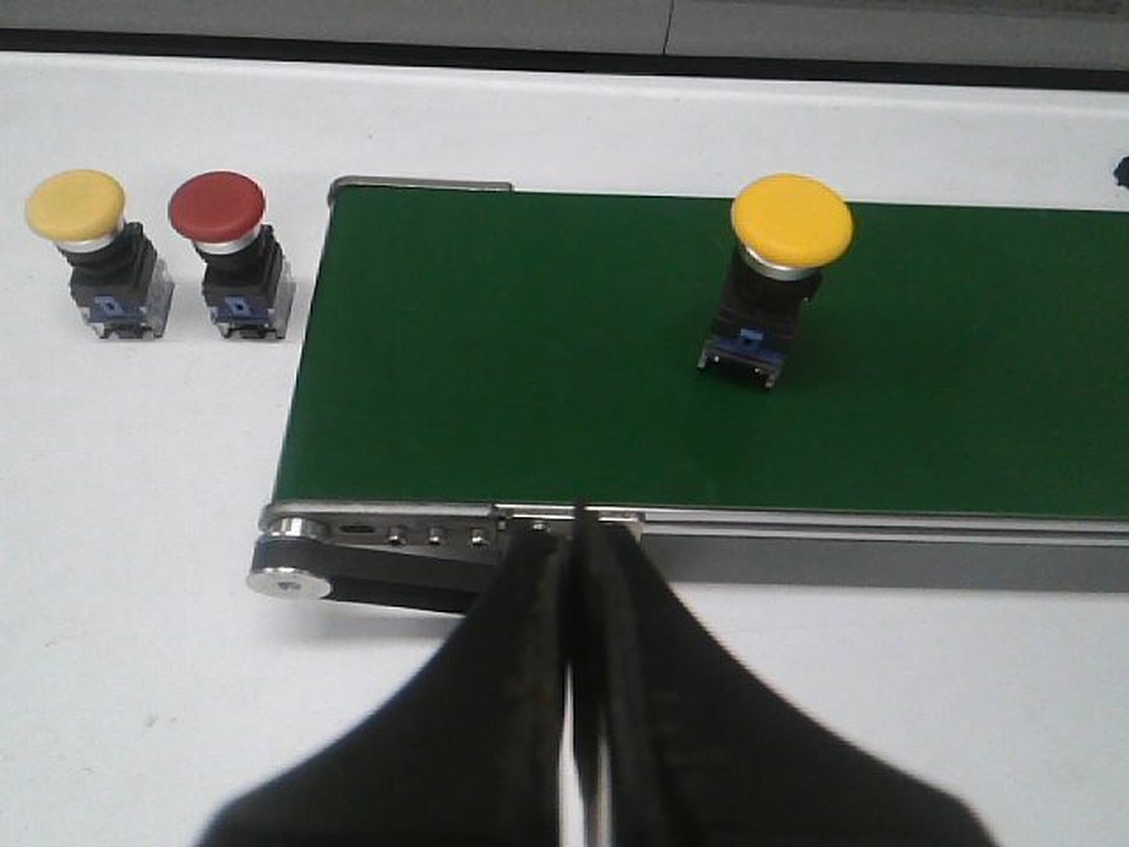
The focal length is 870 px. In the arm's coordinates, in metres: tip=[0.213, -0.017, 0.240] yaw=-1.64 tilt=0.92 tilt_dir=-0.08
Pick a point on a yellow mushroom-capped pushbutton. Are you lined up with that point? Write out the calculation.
Yellow mushroom-capped pushbutton: pixel (777, 270)
Spot straight below the gripper: (527, 829)
Gap right in the picture ≈ 0.074 m
Gap up in the picture ≈ 0.155 m
Picture right, in the arm's axes = (cos(yaw), sin(yaw)) = (cos(-1.64), sin(-1.64)) = (-0.069, -0.998)
Picture up, in the arm's axes = (-sin(yaw), cos(yaw)) = (0.998, -0.069)
Move = gap right × picture right + gap up × picture up = 0.074 × (-0.069, -0.998) + 0.155 × (0.998, -0.069) = (0.150, -0.085) m
Target = tip + move = (0.213, -0.017) + (0.150, -0.085) = (0.363, -0.102) m
Length of the move = √(0.150² + (-0.085)²) = 0.172 m
Lined up (within 0.02 m)? 0.172 ≥ 0.02, so no
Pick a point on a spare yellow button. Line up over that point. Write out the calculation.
Spare yellow button: pixel (94, 246)
Spot straight below the gripper: (527, 829)
Gap right in the picture ≈ -0.188 m
Gap up in the picture ≈ 0.207 m
Picture right, in the arm's axes = (cos(yaw), sin(yaw)) = (cos(-1.64), sin(-1.64)) = (-0.069, -0.998)
Picture up, in the arm's axes = (-sin(yaw), cos(yaw)) = (0.998, -0.069)
Move = gap right × picture right + gap up × picture up = -0.188 × (-0.069, -0.998) + 0.207 × (0.998, -0.069) = (0.220, 0.173) m
Target = tip + move = (0.213, -0.017) + (0.220, 0.173) = (0.433, 0.156) m
Length of the move = √(0.220² + 0.173²) = 0.280 m
Lined up before moving (within 0.02 m)? 0.280 ≥ 0.02, so no
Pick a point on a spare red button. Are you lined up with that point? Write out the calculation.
Spare red button: pixel (231, 246)
Spot straight below the gripper: (527, 829)
Gap right in the picture ≈ -0.132 m
Gap up in the picture ≈ 0.207 m
Picture right, in the arm's axes = (cos(yaw), sin(yaw)) = (cos(-1.64), sin(-1.64)) = (-0.069, -0.998)
Picture up, in the arm's axes = (-sin(yaw), cos(yaw)) = (0.998, -0.069)
Move = gap right × picture right + gap up × picture up = -0.132 × (-0.069, -0.998) + 0.207 × (0.998, -0.069) = (0.216, 0.117) m
Target = tip + move = (0.213, -0.017) + (0.216, 0.117) = (0.429, 0.100) m
Length of the move = √(0.216² + 0.117²) = 0.246 m
Lined up (within 0.02 m)? 0.246 ≥ 0.02, so no
